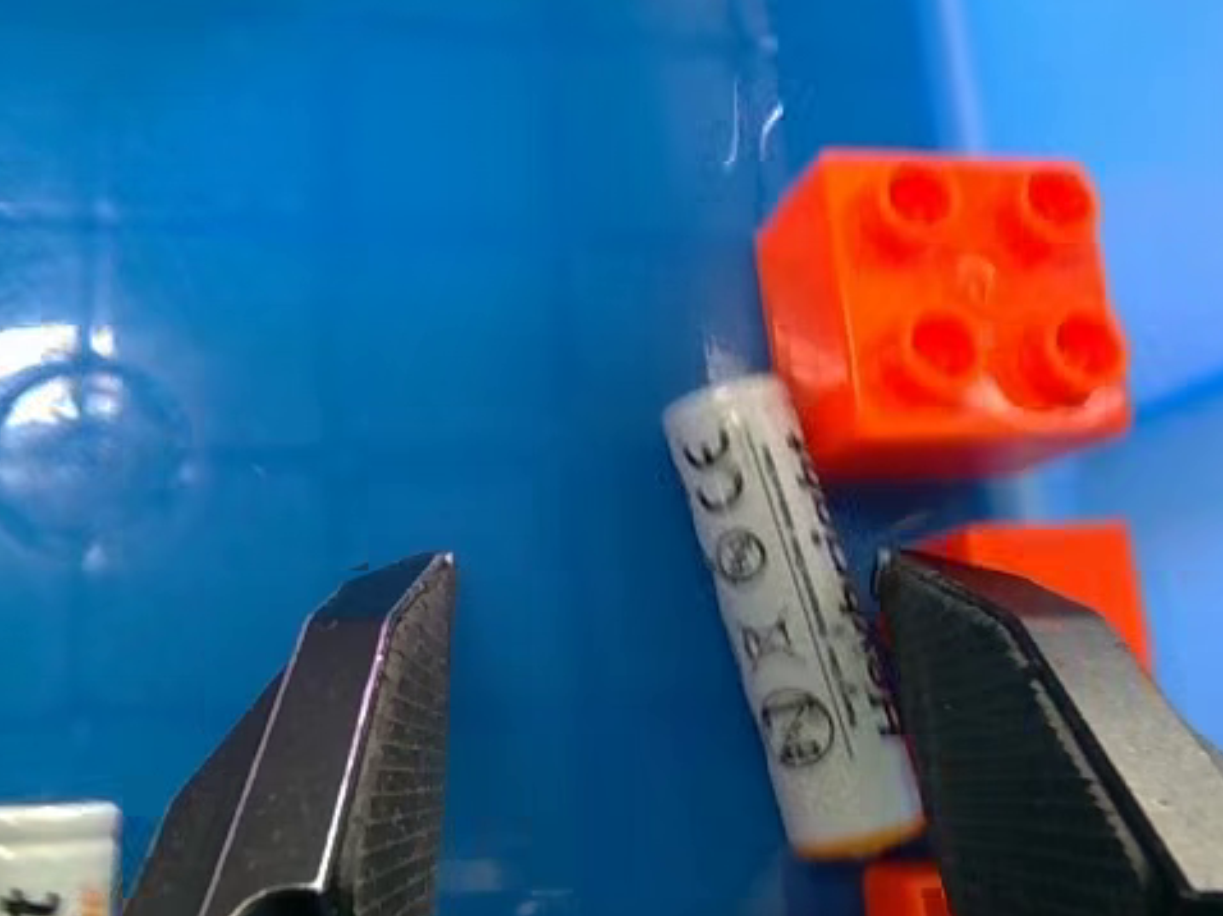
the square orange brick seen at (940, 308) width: 0.035 m
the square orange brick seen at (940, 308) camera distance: 0.099 m
